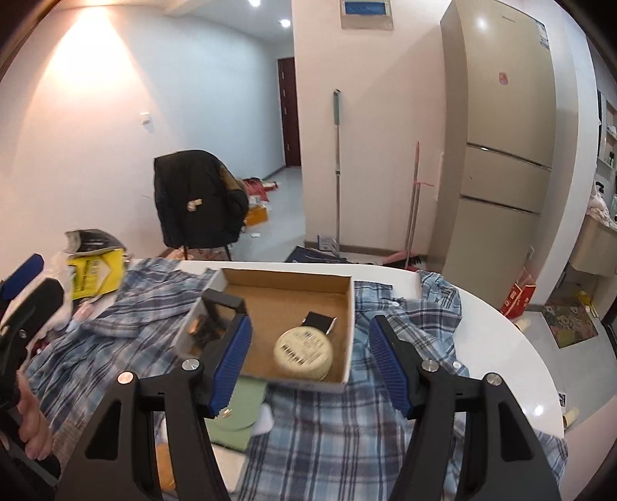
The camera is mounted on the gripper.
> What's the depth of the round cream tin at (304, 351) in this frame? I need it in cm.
around 26.6 centimetres
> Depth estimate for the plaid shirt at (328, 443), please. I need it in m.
around 0.206 metres
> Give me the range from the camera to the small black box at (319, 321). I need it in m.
around 0.325 metres
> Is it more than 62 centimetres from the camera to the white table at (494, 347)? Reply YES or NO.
NO
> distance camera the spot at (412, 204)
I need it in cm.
around 123.0 centimetres
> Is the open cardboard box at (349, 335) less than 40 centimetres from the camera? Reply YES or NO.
YES
